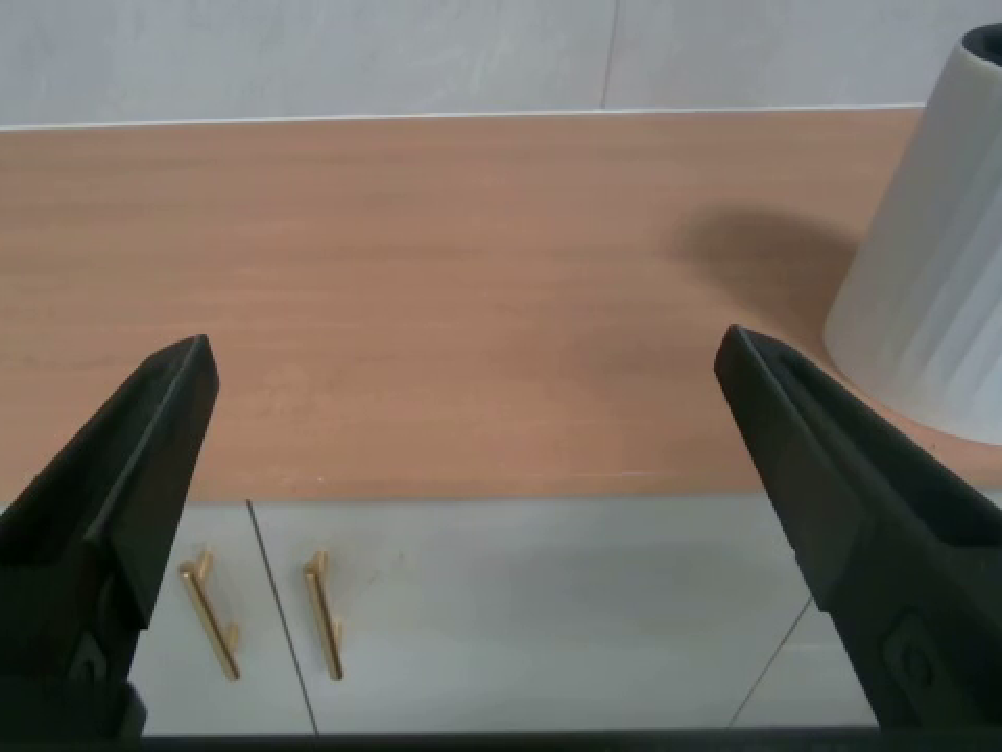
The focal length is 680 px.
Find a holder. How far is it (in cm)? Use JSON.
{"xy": [977, 230], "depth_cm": 34.0}
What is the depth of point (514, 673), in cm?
57.8
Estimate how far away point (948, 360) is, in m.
0.38
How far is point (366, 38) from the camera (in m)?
0.77
